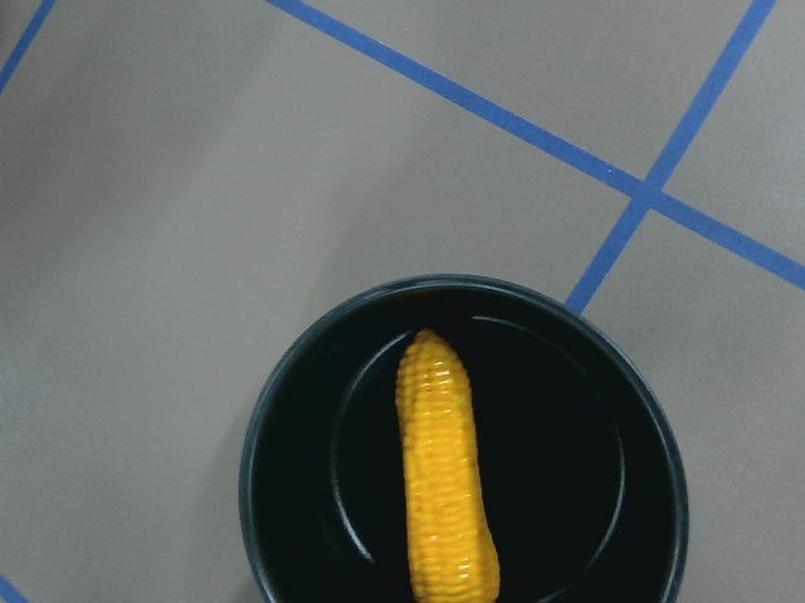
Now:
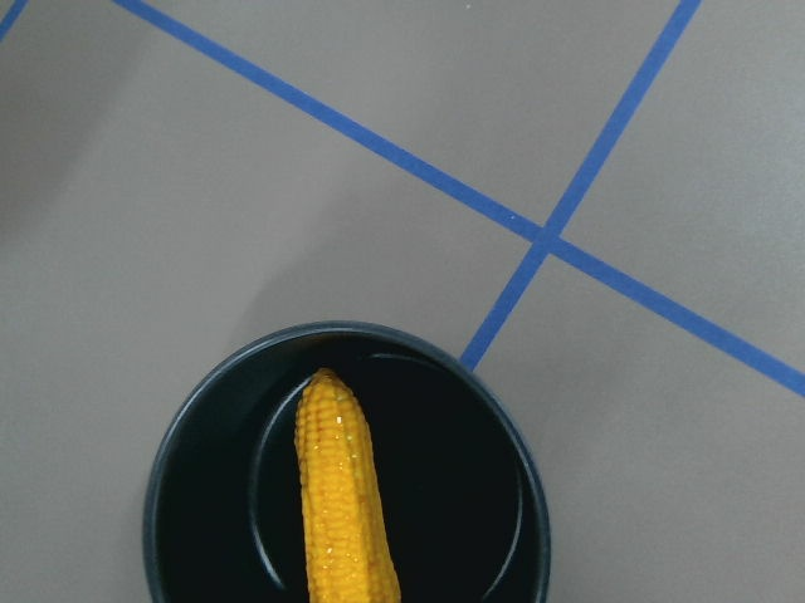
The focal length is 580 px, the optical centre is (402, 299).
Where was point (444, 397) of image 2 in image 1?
[537, 361]
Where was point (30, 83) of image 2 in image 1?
[92, 40]
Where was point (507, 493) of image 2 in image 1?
[606, 460]
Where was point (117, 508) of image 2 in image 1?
[193, 474]
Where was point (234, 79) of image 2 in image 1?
[306, 31]
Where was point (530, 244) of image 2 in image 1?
[629, 198]
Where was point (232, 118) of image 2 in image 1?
[304, 72]
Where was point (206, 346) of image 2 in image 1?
[282, 309]
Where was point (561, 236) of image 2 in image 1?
[663, 190]
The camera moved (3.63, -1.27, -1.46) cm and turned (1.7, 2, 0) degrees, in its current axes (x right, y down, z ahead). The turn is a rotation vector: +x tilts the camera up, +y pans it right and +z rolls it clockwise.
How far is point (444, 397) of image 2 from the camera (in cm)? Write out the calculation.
Same point in image 1: (537, 361)
Lens distortion: small
Without the rotation = (537, 361) rotated by (-1.7, -2, 0) degrees = (516, 378)
Shift in x = 516 - 444 = 72 px
Pixels from centre = 516 - 402 = 114 px
Depth = (focal length * move right - pixels from centre * move ahead) / shift = (580 * 3.63 - 114 * (-1.46)) / 72 = (2105.4 - (-166.44)) / 72 = 2271.84 / 72 = 31.6 cm
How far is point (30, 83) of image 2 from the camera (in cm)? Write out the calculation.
Same point in image 1: (92, 40)
Lens distortion: small
Without the rotation = (92, 40) rotated by (-1.7, -2, 0) degrees = (70, 56)
Shift in x = 70 - 30 = 40 px
Pixels from centre = 70 - 402 = -332 px
Depth = (focal length * move right - pixels from centre * move ahead) / shift = (580 * 3.63 - (-332) * (-1.46)) / 40 = (2105.4 - 484.72) / 40 = 1620.68 / 40 = 40.5 cm
